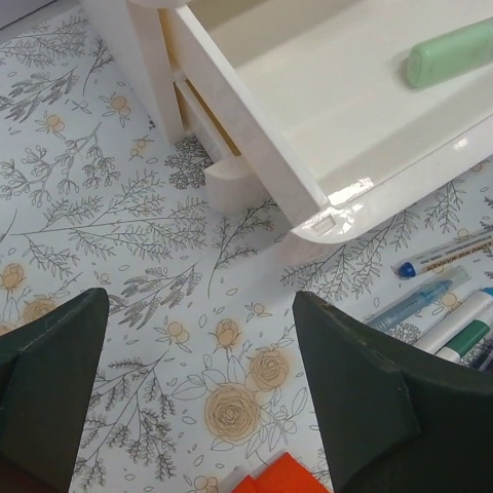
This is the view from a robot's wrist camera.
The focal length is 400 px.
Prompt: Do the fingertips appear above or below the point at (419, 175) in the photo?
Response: below

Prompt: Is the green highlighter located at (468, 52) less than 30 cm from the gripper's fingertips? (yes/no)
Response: yes

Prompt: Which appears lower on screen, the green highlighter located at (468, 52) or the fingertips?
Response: the fingertips

